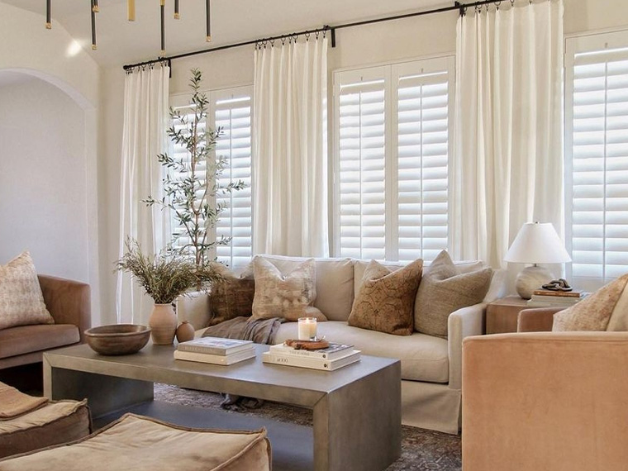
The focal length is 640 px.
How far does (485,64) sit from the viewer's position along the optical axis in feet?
14.2

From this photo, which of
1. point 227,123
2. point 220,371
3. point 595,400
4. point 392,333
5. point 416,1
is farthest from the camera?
point 227,123

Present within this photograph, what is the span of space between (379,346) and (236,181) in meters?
2.42

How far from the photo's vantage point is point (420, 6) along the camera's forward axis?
15.1 feet

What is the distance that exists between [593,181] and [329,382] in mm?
2424

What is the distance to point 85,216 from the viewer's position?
22.6 feet

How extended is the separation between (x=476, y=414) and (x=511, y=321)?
4.86 ft

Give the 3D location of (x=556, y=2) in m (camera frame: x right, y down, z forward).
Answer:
(1.53, -1.48, 4.11)

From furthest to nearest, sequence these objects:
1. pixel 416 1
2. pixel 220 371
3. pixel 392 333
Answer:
pixel 416 1
pixel 392 333
pixel 220 371

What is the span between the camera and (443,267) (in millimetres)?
4040

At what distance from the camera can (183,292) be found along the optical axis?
11.2 ft

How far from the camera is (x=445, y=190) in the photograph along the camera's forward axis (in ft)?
14.9

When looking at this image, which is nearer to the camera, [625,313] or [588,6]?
[625,313]

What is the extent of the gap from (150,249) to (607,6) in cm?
411

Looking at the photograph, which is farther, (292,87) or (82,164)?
(82,164)

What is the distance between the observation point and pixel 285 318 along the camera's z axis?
4.27 m

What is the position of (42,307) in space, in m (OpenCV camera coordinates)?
(-1.85, 0.49, 4.34)

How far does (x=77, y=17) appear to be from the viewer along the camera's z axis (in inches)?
227

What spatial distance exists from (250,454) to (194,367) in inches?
41.4

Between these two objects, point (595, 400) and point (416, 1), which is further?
point (416, 1)

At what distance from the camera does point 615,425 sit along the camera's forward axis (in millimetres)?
2047

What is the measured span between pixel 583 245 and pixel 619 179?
45 cm

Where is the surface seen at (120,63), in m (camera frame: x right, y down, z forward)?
(-1.87, -1.67, 6.18)
